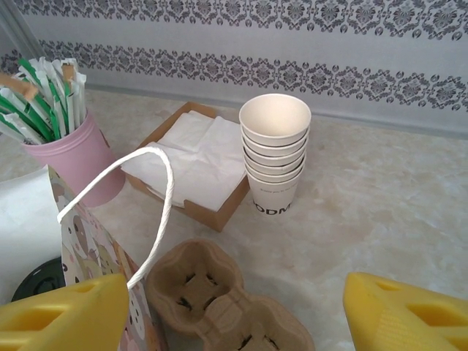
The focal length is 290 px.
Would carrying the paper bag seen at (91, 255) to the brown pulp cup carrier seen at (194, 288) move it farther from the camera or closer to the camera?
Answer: Farther
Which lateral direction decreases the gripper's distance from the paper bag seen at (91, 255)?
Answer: Left
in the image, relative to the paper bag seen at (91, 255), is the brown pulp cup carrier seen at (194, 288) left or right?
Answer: Right
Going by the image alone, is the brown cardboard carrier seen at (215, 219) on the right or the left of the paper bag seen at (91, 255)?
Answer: Right
